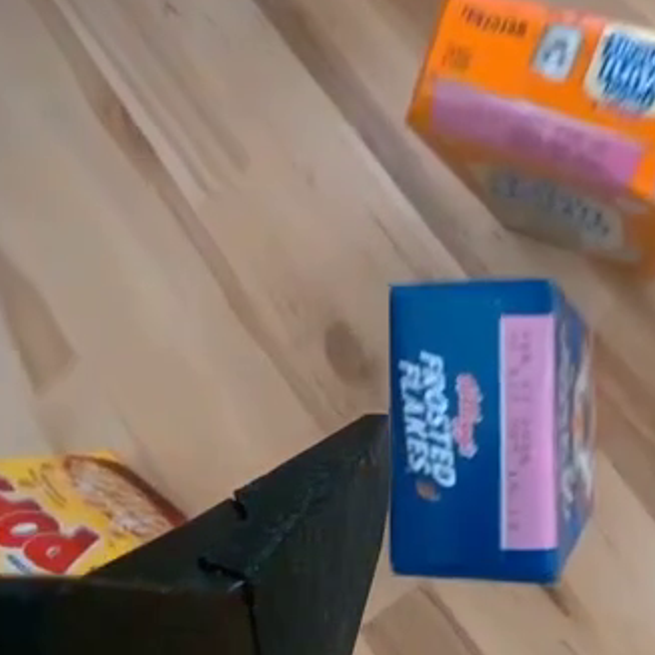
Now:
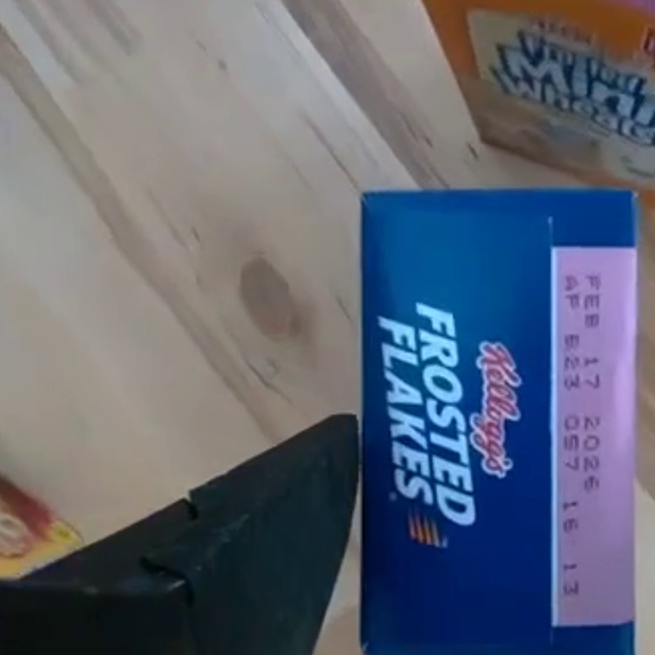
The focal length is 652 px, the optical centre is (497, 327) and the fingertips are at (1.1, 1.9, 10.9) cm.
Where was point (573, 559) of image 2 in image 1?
[515, 507]
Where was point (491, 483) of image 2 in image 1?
[465, 461]
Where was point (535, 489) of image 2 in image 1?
[491, 464]
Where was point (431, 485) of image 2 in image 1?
[429, 463]
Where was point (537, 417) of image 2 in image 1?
[492, 419]
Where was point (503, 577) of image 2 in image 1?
[473, 519]
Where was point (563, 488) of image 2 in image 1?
[508, 463]
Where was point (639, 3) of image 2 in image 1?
[555, 164]
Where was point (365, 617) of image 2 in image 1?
[393, 547]
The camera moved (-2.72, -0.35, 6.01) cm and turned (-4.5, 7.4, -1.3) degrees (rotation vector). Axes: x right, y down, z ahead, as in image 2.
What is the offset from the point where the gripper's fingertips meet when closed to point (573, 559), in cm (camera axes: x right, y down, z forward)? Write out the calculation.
In image 1: (515, 507)
Lens distortion: small
Without the rotation = (515, 507) rotated by (4.5, -7.4, 1.3) degrees = (427, 453)
Disparity in x = 427 - 573 = -146 px
Pixels from centre = 427 - 497 = -70 px
Depth = (focal length · move right - pixels from centre · move ahead) / disparity = (652 · (-2.72) - (-70) · 6.01) / (-146) = (-1773.44 - (-420.7)) / (-146) = -1352.74 / (-146) = 9.3 cm
Right of the camera = (x - centre x) · depth / focal length = (573 - 497) · 9.3 / 652 = 1.1 cm
Down from the camera = (y - centre y) · depth / focal length = (559 - 327) · 9.3 / 652 = 3.3 cm
Offset = (right, down, depth) - fingertips = (1.1, 3.3, 9.3) - (1.1, 1.9, 10.9) = (0.0, 1.4, -1.6) cm
Is that point where the fingertips would close? yes
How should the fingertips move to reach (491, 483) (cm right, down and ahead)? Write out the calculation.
In image 1: (465, 461)
Lens distortion: small
Without the rotation = (465, 461) rotated by (4.5, -7.4, 1.3) degrees = (378, 408)
Disparity in x = 378 - 491 = -113 px
Pixels from centre = 378 - 497 = -119 px
Depth = (focal length · move right - pixels from centre · move ahead) / disparity = (652 · (-2.72) - (-119) · 6.01) / (-113) = (-1773.44 - (-715.19)) / (-113) = -1058.25 / (-113) = 9.4 cm
Right of the camera = (x - centre x) · depth / focal length = (491 - 497) · 9.4 / 652 = -0.1 cm
Down from the camera = (y - centre y) · depth / focal length = (483 - 327) · 9.4 / 652 = 2.2 cm
Offset = (right, down, depth) - fingertips = (-0.1, 2.2, 9.4) - (1.1, 1.9, 10.9) = (-1.2, 0.3, -1.5) cm
Is that point where the fingertips would close? yes
